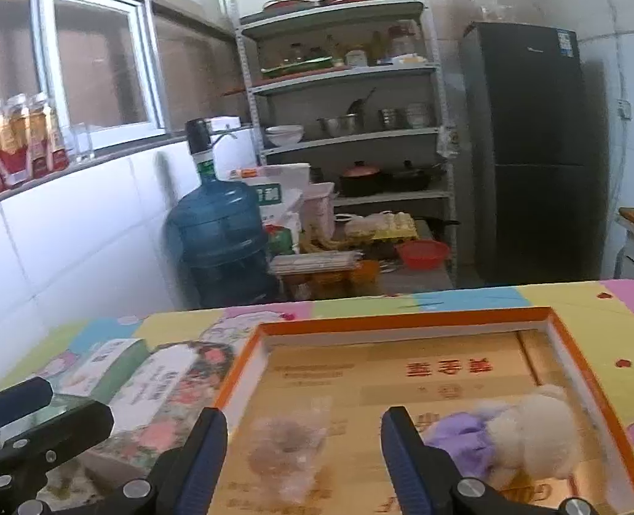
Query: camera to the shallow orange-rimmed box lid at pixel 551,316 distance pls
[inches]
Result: 12.3 inches
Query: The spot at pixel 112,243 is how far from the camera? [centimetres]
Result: 80.9 centimetres
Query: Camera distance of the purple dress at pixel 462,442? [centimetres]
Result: 19.1 centimetres
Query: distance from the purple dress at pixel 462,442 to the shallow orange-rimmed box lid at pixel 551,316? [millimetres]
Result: 195 millimetres
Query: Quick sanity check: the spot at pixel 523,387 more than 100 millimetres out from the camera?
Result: yes
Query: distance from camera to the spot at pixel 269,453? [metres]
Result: 0.210 metres
